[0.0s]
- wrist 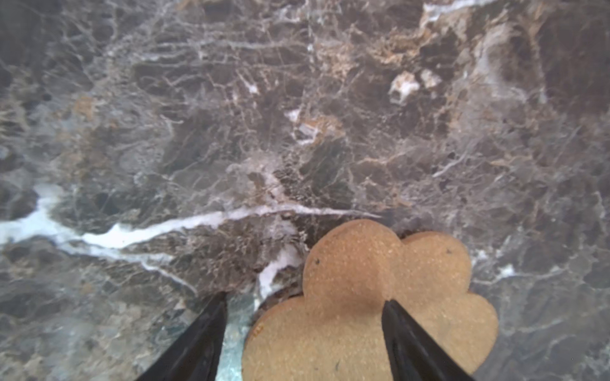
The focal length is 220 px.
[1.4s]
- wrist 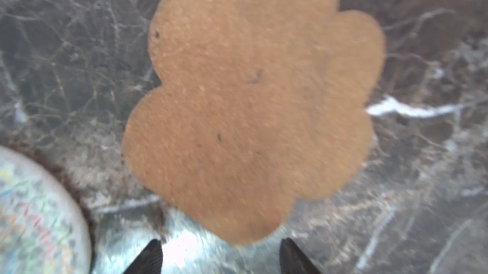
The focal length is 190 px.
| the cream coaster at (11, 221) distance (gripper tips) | 10 cm |
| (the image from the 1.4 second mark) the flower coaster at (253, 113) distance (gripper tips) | 7 cm |
